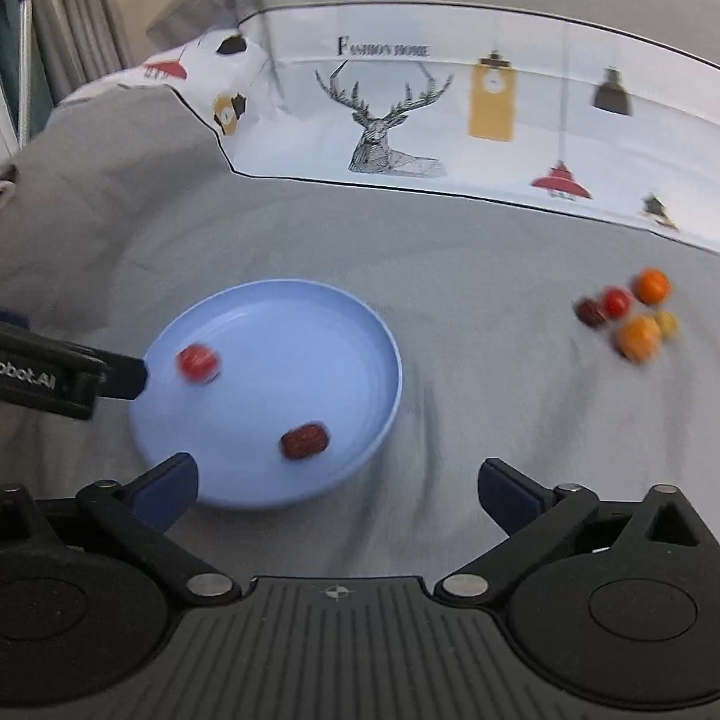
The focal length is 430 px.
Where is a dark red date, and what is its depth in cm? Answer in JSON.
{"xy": [305, 440], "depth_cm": 27.5}
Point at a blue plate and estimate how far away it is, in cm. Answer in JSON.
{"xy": [308, 335], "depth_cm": 34.2}
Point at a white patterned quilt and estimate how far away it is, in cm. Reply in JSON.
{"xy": [459, 114], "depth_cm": 49.6}
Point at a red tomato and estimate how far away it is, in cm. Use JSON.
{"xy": [198, 362], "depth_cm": 31.2}
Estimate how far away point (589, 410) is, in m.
0.279
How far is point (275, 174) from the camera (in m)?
0.519
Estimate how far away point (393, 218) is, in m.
0.449
